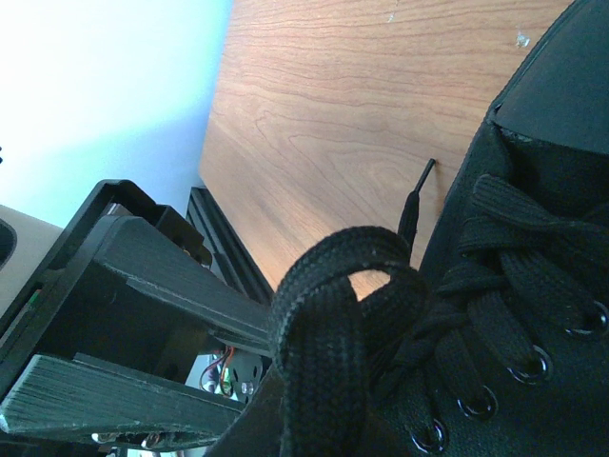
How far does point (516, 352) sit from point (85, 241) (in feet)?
0.42

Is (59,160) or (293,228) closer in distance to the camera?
(293,228)

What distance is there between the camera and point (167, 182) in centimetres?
62.1

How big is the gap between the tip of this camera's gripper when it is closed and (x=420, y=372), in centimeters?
3.4

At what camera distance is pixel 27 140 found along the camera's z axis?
0.52m

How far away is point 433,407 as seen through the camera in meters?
0.10

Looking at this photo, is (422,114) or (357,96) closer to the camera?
(422,114)

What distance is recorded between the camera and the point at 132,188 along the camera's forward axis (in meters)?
0.14

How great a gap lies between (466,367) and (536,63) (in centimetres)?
8.2

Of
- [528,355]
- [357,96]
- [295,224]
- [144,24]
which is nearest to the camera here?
[528,355]

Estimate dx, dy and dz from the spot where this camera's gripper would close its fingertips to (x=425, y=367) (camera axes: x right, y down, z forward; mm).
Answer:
(33, 5, 9)

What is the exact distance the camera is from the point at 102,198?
13.9 cm

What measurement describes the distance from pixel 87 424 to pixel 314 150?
222mm

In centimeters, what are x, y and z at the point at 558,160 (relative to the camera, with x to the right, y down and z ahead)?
(6.1, -1.6, 8.9)

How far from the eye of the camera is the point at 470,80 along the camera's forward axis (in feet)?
0.54

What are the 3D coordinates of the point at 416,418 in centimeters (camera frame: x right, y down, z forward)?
(3.1, 5.3, 10.3)

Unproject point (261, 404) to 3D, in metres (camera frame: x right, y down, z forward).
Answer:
(-0.007, 0.029, 0.061)

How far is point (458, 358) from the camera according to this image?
96 mm

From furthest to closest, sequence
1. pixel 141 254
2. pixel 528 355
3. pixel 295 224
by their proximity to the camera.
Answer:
pixel 295 224
pixel 141 254
pixel 528 355

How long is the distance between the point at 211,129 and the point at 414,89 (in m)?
0.40

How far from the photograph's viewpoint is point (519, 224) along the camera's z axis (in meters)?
0.09

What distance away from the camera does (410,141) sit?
0.630ft

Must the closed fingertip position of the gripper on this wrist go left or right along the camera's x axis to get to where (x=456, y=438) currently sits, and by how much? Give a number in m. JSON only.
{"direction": "right", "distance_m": 0.038}

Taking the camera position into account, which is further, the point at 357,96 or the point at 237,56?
the point at 237,56

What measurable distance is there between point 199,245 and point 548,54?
0.486ft

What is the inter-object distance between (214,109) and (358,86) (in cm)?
35.2

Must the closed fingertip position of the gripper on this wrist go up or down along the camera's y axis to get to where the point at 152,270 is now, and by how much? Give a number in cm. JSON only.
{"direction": "up", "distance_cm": 2.1}
